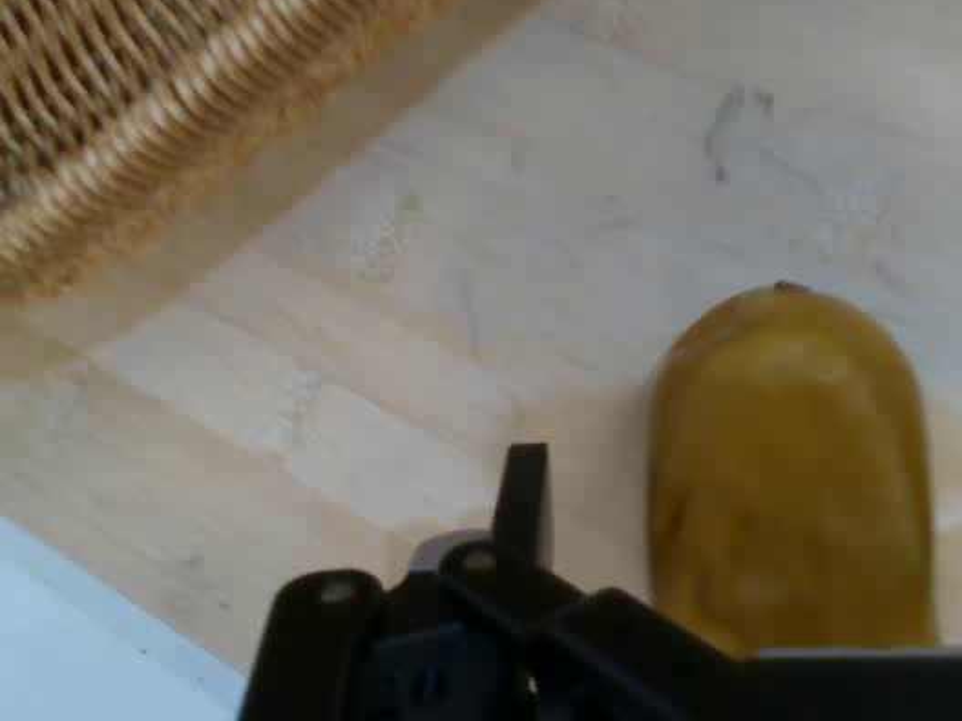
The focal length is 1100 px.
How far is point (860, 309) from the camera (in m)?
0.235
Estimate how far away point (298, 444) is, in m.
0.261
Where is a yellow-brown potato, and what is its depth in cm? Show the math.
Position in the image: (793, 519)
Opposite edges: (650, 477), (925, 460)
Apparent size = √((925 - 650)² + (477 - 460)²) = 276 px
Real size ≈ 4.9 cm
Depth = focal length × real size / apparent size = 1100 × 4.9 / 276 = 19.5 cm
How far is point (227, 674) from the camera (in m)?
0.256
